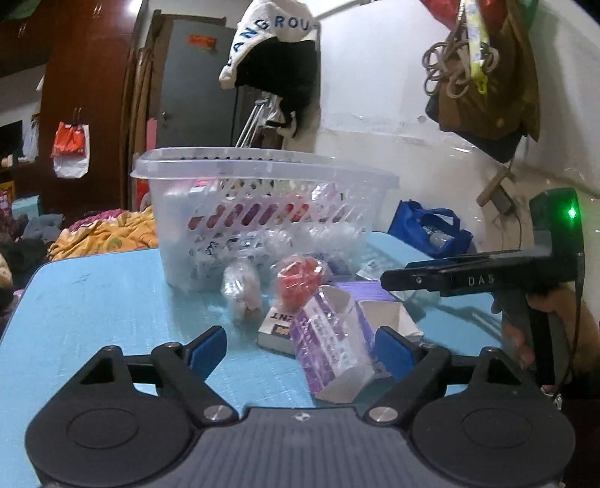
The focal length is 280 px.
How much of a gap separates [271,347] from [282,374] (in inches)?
1.08

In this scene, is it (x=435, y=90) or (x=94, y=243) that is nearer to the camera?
(x=435, y=90)

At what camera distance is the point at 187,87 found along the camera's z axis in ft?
6.650

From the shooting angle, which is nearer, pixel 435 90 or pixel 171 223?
pixel 171 223

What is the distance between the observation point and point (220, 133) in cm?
243.1

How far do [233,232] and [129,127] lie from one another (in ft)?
8.201

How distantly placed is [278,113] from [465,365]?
1511mm

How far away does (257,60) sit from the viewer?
103.7 cm

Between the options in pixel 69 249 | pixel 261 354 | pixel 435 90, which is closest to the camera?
pixel 261 354

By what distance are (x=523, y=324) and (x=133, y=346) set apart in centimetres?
32.4

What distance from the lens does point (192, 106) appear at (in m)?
2.153

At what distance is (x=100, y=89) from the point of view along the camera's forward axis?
1427 millimetres

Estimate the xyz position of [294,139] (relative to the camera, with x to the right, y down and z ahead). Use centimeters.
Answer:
(-2.7, -72.5, 148.4)

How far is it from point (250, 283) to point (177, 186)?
102mm

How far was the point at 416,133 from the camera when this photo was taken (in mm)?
805

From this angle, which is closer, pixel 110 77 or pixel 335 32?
pixel 335 32

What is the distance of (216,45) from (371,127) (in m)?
2.089

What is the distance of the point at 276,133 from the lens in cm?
156.7

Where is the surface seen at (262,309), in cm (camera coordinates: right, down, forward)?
(-3.5, 3.9, 25.8)

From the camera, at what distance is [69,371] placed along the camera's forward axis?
0.471 feet

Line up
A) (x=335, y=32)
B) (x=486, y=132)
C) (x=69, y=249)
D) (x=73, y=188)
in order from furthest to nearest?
(x=73, y=188) > (x=335, y=32) > (x=69, y=249) > (x=486, y=132)

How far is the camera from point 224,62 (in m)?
2.073

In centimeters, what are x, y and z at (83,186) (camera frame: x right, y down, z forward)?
(-175.3, -65.2, 170.2)
